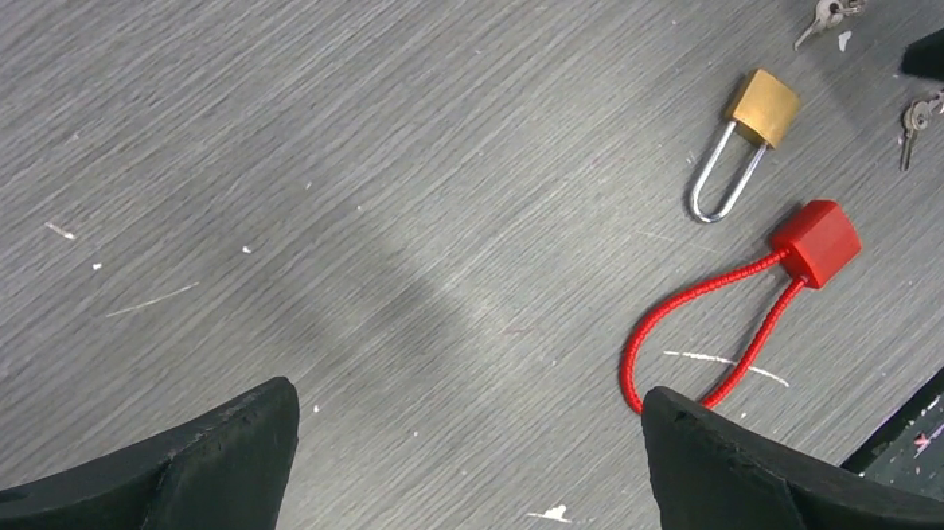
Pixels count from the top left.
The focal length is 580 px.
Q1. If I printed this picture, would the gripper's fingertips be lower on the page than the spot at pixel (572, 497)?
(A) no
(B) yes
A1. A

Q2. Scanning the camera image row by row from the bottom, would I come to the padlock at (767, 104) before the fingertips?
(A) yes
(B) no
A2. B

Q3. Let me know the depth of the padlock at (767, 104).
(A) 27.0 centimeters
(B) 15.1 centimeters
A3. A

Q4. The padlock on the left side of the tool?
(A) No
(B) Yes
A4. A

